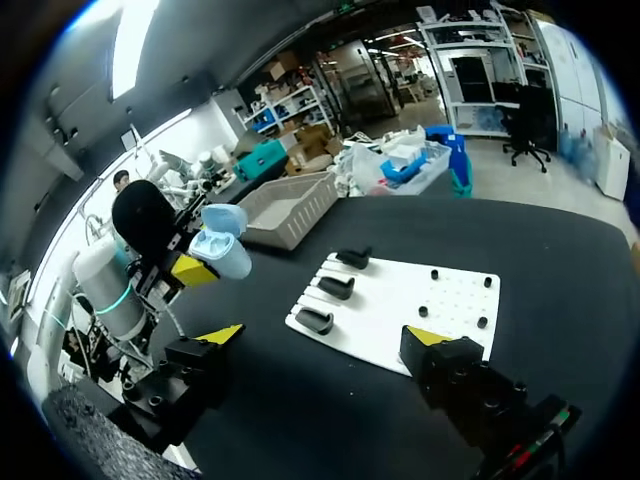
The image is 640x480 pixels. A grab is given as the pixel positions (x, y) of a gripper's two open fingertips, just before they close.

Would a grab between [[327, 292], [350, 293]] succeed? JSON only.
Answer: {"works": false, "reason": "too_narrow"}

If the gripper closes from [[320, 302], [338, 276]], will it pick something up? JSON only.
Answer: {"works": true}

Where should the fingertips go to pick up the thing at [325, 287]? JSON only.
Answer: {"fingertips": [[331, 305], [345, 280]]}

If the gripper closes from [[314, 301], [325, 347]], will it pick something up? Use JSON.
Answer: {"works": true}

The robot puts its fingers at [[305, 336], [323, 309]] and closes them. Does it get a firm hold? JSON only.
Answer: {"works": true}

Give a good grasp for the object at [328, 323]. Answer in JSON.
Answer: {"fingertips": [[309, 338], [327, 310]]}

